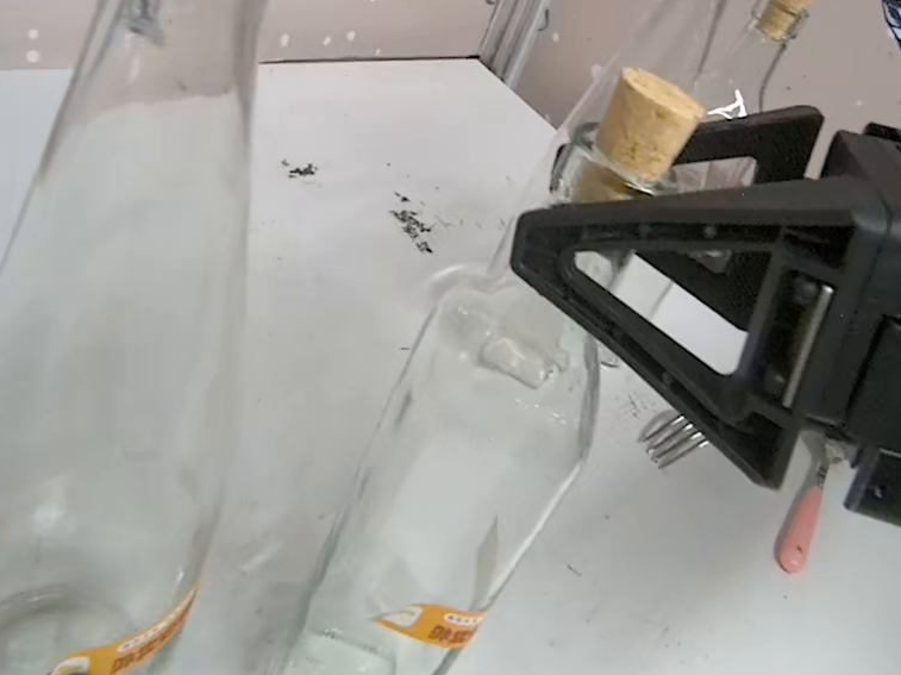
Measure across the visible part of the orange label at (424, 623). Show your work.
True size ≈ 3.2 cm
Opposite edges: (379, 615), (474, 633)
Size in the image = sqrt((474 - 379)^2 + (633 - 615)^2) = 97 px
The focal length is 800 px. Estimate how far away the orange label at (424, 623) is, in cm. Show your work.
Depth = focal length * true size / size in the image = 800 * 3.2 / 97 = 26.4 cm
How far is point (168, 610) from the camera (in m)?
0.23
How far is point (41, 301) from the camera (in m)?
0.17
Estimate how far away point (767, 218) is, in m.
0.17
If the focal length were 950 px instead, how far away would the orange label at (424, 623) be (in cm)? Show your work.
Depth = focal length * true size / size in the image = 950 * 3.2 / 97 = 31.3 cm
